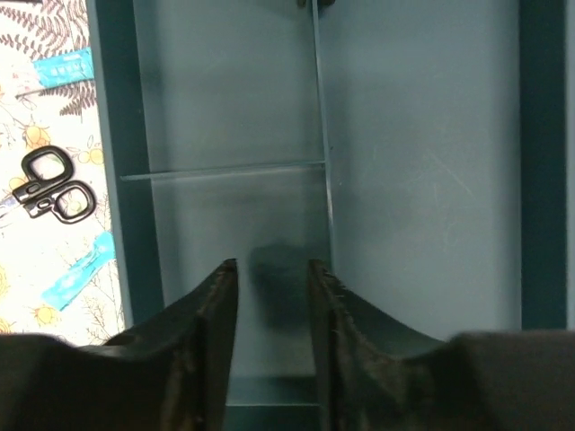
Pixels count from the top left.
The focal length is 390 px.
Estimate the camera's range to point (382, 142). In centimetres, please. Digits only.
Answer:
15.2
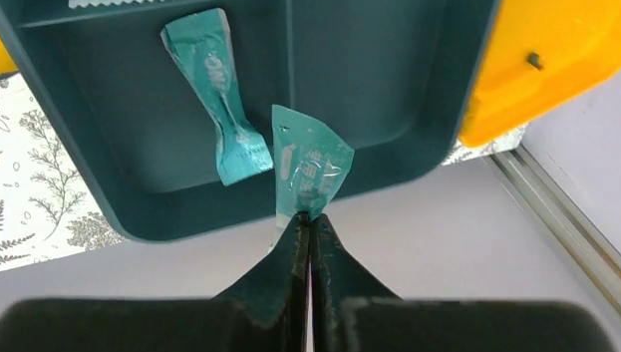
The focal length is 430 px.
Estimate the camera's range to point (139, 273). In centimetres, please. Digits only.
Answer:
39.0
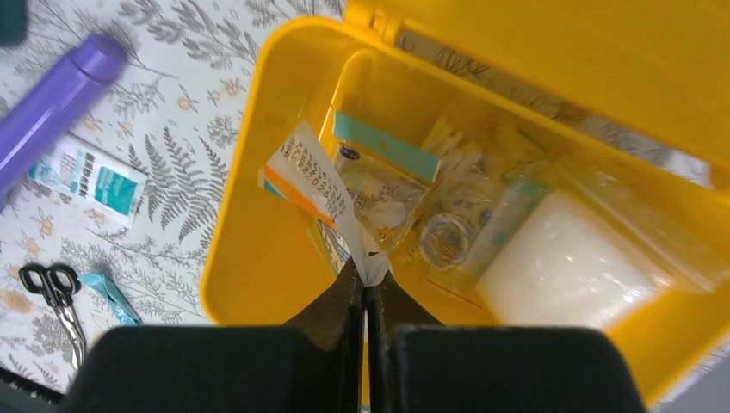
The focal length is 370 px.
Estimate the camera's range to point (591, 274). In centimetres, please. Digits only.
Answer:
19.2
